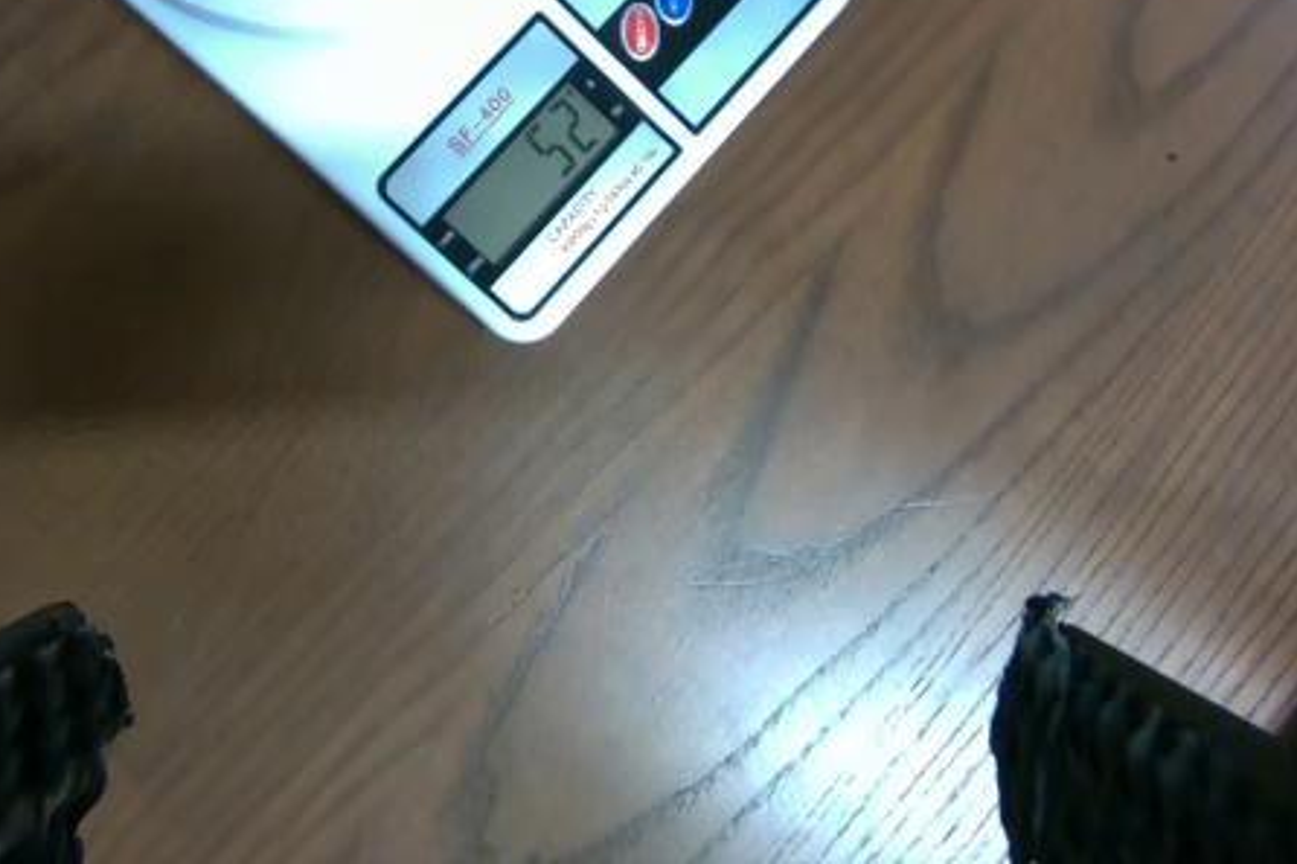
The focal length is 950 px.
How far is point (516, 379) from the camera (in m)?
0.274
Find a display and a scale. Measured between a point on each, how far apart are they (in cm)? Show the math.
Display: at (542, 164), depth ≈ 26.2 cm
Scale: at (510, 74), depth ≈ 26.0 cm
Difference in the image plane ≈ 2.6 cm
Depth difference = 26.2 − 26.0 = 0.2 cm
Distance = √(difference in the image plane² + depth difference²) = √(2.6² + 0.2²) = 2.6 cm
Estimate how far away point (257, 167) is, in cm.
27.3
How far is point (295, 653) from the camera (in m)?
0.262
